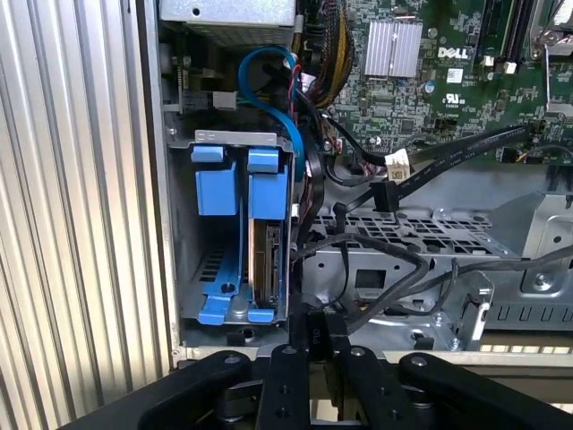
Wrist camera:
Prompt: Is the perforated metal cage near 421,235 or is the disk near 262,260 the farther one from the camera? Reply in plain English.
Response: Of the two, the perforated metal cage near 421,235 and the disk near 262,260, the farther is the perforated metal cage.

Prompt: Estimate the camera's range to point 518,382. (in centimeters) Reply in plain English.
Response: In this image, the depth of point 518,382 is roughly 23.0 cm.

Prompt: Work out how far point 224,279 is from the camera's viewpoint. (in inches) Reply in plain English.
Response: Point 224,279 lies at roughly 10.5 in from the camera.

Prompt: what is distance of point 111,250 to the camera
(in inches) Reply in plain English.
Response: Measured from the camera, point 111,250 is 15.1 in away.

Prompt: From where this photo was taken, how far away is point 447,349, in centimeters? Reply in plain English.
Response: Along the camera's viewing axis, point 447,349 is 24.0 cm out.

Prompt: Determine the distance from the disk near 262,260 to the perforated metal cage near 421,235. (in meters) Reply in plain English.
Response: Between the disk near 262,260 and the perforated metal cage near 421,235, the distance is 0.167 m.

